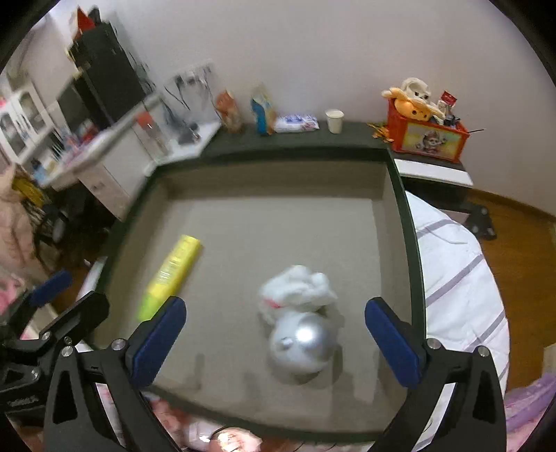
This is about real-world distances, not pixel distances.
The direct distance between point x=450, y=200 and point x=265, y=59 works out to 0.982 meters.
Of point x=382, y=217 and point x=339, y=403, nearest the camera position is point x=339, y=403.
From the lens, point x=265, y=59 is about 0.684 meters away.
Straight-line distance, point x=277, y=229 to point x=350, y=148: 0.111 meters.
